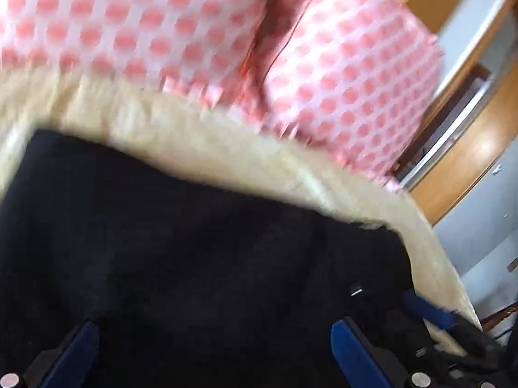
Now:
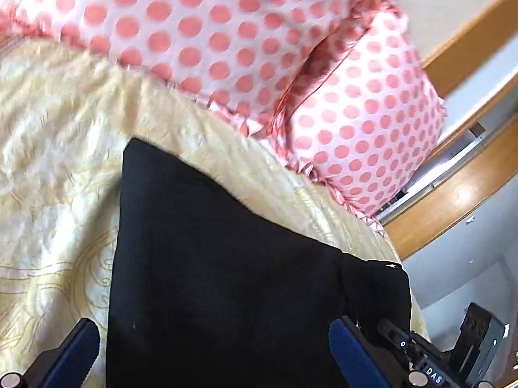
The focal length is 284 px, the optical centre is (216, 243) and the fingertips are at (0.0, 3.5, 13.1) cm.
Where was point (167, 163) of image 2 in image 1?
[77, 147]
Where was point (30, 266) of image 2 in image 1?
out of view
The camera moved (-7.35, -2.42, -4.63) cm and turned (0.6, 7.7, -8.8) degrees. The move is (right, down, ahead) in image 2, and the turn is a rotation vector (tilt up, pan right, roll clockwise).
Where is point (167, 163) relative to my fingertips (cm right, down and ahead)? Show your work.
Same point in image 1: (77, 147)
Lens distortion: too large to triangulate
Depth by eye ~ 18.6 cm
Right of the camera ~ -3.3 cm
Down from the camera ~ -5.5 cm
Offset = (right, down, depth) - fingertips = (-3.3, -5.5, 18.6) - (0.0, 3.5, 13.1) = (-3.3, -9.0, 5.5) cm
Is that point where the fingertips would close? no
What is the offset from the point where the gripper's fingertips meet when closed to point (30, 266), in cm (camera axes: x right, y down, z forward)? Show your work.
Same point in image 1: out of view, so can't triangulate
Depth by eye ~ 12.1 cm
Right of the camera ~ -9.4 cm
Down from the camera ~ 1.2 cm
Offset = (right, down, depth) - fingertips = (-9.4, 1.2, 12.1) - (0.0, 3.5, 13.1) = (-9.4, -2.3, -1.0) cm
Is that point where the fingertips would close? no
